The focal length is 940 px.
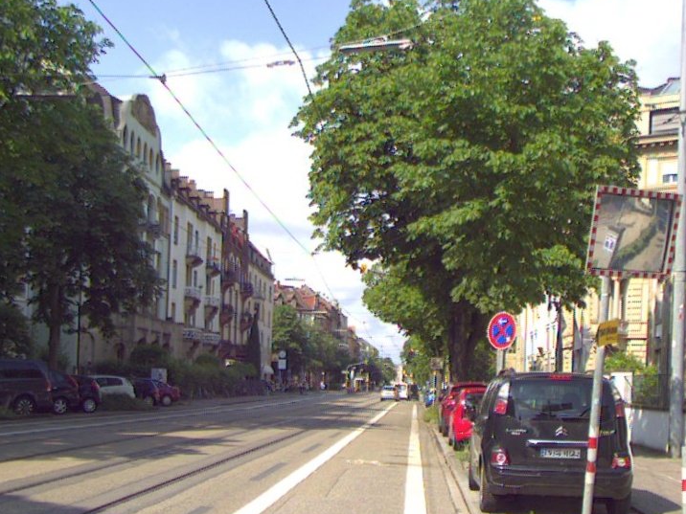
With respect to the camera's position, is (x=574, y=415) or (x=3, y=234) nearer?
(x=574, y=415)

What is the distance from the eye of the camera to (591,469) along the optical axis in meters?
10.5

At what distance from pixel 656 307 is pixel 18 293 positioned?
103ft

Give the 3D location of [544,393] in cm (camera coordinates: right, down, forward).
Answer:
(228, 151, 1082)

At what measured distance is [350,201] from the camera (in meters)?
44.3

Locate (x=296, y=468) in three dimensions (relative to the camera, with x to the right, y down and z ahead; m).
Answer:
(-0.61, 2.64, 12.06)

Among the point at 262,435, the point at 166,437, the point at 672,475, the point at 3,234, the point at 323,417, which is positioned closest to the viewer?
the point at 672,475

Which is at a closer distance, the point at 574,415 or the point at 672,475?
the point at 574,415

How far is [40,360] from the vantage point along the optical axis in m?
30.2

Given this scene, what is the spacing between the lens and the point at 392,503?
9647 mm

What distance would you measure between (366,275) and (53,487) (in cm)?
6215

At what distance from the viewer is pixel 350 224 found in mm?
41256

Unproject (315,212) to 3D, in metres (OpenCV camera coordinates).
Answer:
(-1.23, -1.82, 41.31)

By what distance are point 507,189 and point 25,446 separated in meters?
10.4

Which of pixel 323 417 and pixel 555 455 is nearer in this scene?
pixel 555 455

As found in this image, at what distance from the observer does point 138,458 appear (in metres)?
12.4

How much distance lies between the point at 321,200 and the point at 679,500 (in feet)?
104

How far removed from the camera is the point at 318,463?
12709mm

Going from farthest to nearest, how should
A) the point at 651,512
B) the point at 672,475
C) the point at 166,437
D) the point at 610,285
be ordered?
the point at 610,285 > the point at 166,437 > the point at 672,475 > the point at 651,512

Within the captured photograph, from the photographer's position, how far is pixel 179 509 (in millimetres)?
8483

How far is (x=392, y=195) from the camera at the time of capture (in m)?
39.7

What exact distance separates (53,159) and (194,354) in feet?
107

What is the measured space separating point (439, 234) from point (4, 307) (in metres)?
21.3
